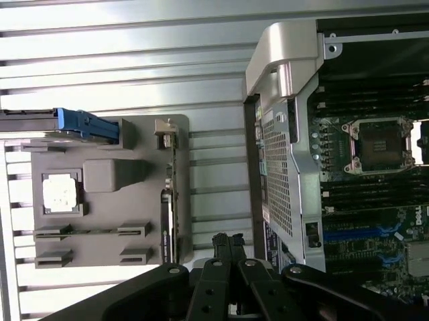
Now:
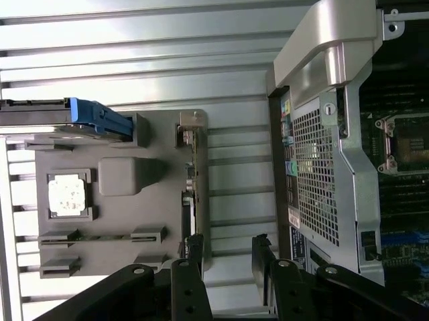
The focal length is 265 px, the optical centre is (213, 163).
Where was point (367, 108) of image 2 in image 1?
[334, 113]
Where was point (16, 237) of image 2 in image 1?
[14, 232]
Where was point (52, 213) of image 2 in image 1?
[46, 209]
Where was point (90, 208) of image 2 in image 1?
[81, 204]
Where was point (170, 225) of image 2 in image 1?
[154, 220]
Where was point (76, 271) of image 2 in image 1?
[68, 262]
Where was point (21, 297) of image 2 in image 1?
[18, 287]
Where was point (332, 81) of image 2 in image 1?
[283, 94]
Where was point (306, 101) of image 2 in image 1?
[270, 109]
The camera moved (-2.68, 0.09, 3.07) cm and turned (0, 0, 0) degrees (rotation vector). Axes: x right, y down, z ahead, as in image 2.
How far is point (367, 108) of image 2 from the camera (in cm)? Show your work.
Same point in image 1: (334, 113)
Lens distortion: small
Corrected for the turn = (334, 113) rotated by (0, 0, 0) degrees = (334, 113)
Disparity in x = 334 - 367 = -33 px
Pixels from centre = 334 - 213 = 121 px
Depth = (focal length * move right - pixels from centre * move ahead) / disparity = (265 * (-2.68) - 121 * 3.07) / (-33) = (-710.2 - 371.47) / (-33) = -1081.67 / (-33) = 32.8 cm
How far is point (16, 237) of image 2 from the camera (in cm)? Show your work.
Same point in image 1: (14, 232)
Lens distortion: small
Corrected for the turn = (14, 232) rotated by (0, 0, 0) degrees = (14, 232)
Disparity in y = 232 - 237 = -5 px, too small to triangulate
Estimated depth: about 34.4 cm
